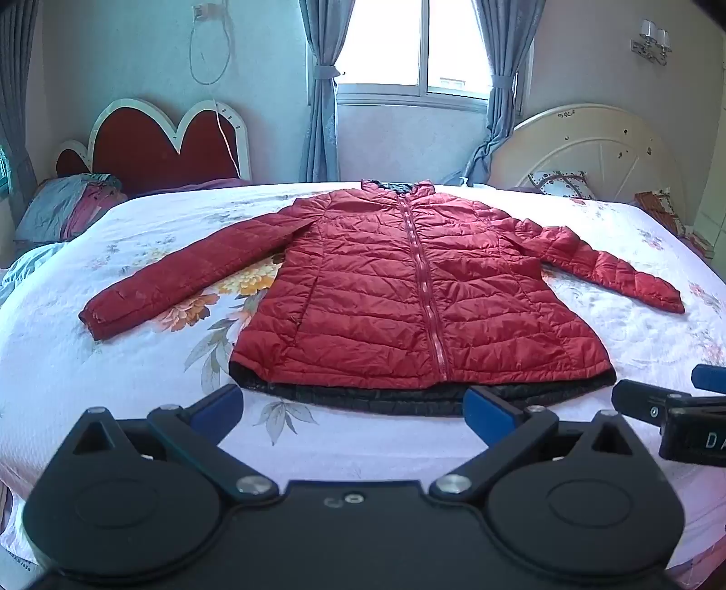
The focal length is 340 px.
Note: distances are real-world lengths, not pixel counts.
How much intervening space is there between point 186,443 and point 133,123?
7.005 feet

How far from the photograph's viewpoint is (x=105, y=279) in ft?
1.630

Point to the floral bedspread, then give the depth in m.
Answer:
(113, 363), 0.361 m

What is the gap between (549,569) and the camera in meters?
0.038

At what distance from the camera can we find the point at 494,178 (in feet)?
5.500

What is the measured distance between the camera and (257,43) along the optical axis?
128.6 centimetres

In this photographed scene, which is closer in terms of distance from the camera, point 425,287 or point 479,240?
point 425,287

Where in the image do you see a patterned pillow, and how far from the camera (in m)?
(563, 183), 1.556 m

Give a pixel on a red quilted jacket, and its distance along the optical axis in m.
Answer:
(399, 295), 0.454 m

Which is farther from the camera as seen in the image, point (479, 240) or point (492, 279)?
point (479, 240)

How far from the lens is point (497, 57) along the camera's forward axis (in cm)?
126.2

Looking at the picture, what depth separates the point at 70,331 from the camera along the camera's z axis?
0.399m

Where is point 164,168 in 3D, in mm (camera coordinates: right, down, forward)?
(-1099, -836, 1597)

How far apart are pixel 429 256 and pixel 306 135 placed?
4.417 ft

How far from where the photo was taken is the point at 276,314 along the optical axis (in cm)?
41.0

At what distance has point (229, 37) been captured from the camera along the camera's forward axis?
1.241 meters

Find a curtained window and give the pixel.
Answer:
(408, 46)

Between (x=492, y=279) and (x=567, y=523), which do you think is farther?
(x=492, y=279)

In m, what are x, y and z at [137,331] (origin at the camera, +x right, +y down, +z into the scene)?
(-0.308, 0.020, 0.408)

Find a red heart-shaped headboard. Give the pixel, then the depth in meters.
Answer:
[159,145], 1.517 meters

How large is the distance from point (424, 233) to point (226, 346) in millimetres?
402

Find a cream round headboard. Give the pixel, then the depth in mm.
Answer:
(590, 150), 1548 mm

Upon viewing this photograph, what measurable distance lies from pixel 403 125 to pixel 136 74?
155.5 centimetres
